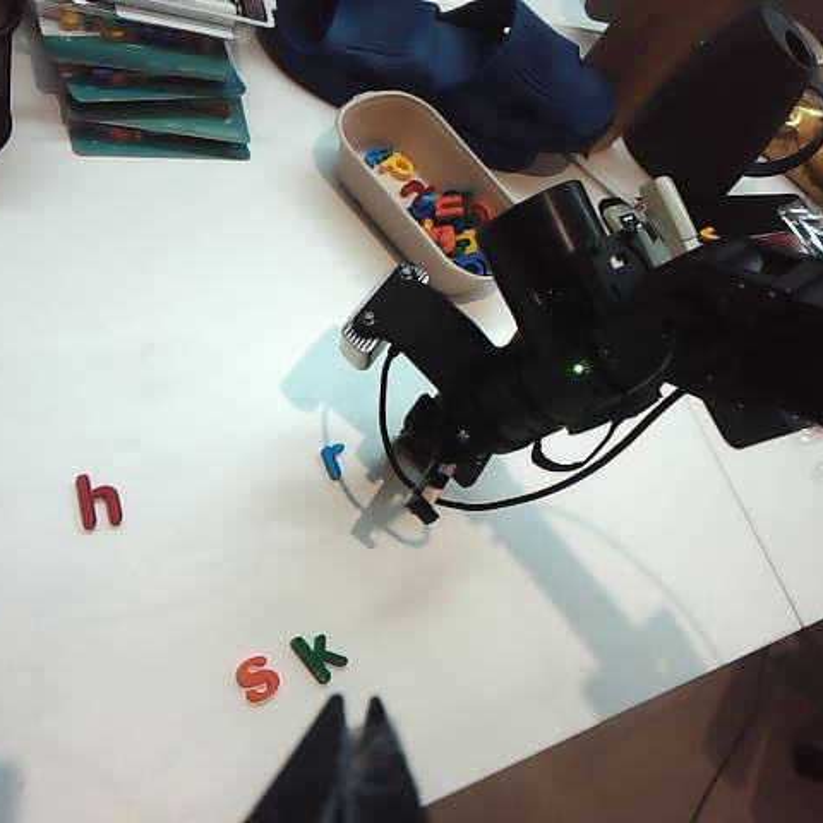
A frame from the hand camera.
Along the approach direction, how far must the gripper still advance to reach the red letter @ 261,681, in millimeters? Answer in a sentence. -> The approach depth from the fingertips to the red letter @ 261,681 is about 245 mm.
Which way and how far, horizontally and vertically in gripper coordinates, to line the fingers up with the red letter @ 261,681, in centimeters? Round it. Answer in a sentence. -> To center the red letter @ 261,681 on the tool axis, the gripper moves 9 cm to the left and 26 cm down.
